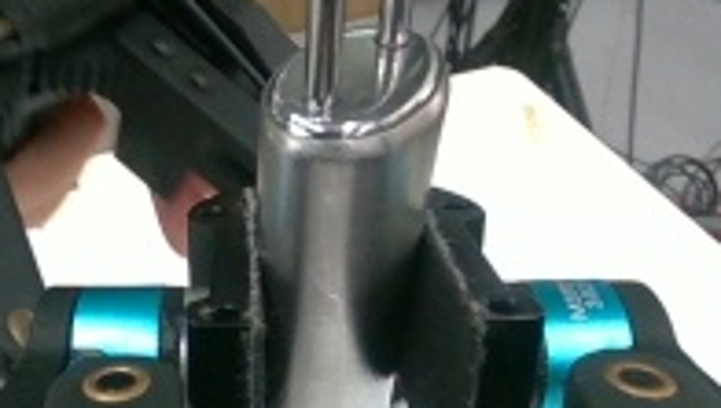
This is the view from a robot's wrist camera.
Query: Less than 20 centimetres between the lens and pixel 402,56?
[A] No
[B] Yes
Result: [B]
Query: Is it pixel 86,90 or the handle located at 351,240 that's farther from the camera?
[A] the handle located at 351,240
[B] pixel 86,90
Result: [B]
Query: Give the depth of pixel 457,277 relative to the camera.
[A] 3.9 centimetres
[B] 8.2 centimetres
Result: [B]
Query: Can you tell how far pixel 64,86 is from the camera?
[A] 32.8 centimetres
[B] 3.7 centimetres
[C] 7.7 centimetres
[D] 15.9 centimetres
Result: [D]
